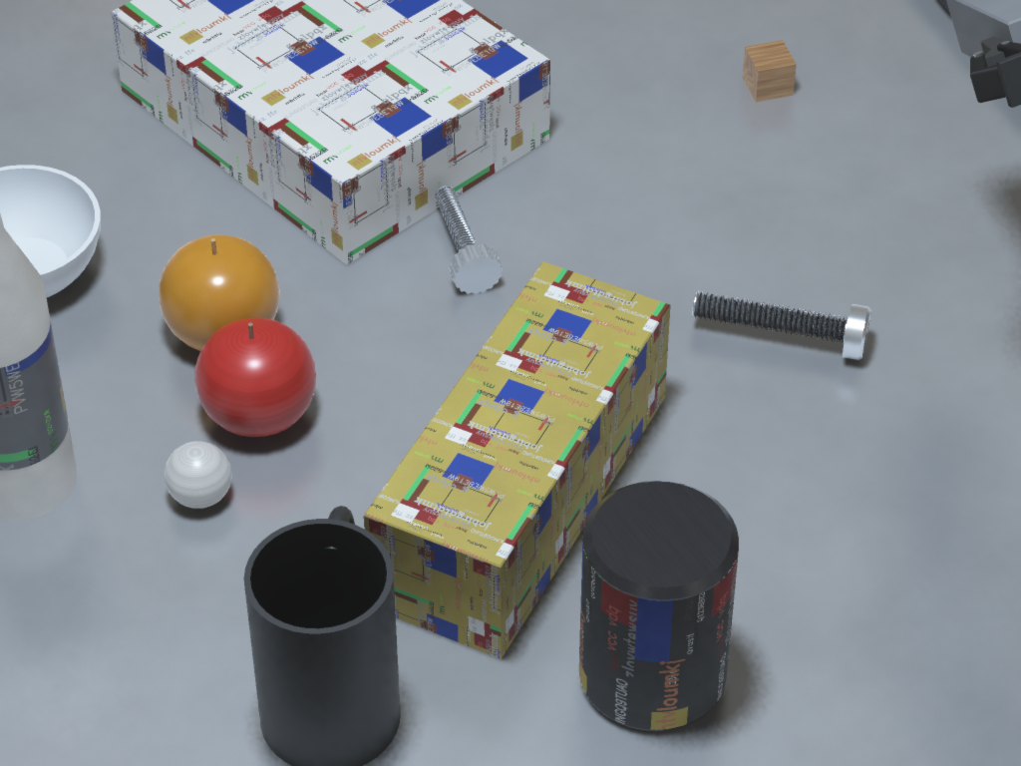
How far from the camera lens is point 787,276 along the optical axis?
5.021 feet

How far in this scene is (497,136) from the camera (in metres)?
1.572

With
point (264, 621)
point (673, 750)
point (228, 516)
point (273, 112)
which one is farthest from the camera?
point (273, 112)

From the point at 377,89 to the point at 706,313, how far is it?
0.238m

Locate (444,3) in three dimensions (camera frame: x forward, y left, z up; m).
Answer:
(1.604, 0.040, 0.230)

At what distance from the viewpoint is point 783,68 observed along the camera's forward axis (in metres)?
1.624

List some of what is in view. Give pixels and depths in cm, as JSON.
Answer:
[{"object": "ball", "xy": [197, 475], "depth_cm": 138.3}, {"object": "box", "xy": [338, 102], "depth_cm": 154.0}]

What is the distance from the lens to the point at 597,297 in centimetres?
141.3

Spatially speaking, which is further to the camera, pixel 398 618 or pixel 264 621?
pixel 398 618

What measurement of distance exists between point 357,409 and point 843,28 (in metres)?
0.447

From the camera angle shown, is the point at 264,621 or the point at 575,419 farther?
the point at 575,419

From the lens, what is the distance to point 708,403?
146.1 centimetres

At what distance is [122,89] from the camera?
164.3 cm

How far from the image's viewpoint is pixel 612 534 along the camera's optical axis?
1.251 meters

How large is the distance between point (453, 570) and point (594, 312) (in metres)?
0.180

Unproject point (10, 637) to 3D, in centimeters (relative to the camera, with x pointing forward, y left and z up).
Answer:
(134.7, 25.5, -13.0)

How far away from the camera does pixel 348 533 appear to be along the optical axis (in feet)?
4.125

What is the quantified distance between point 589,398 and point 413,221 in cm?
24.4
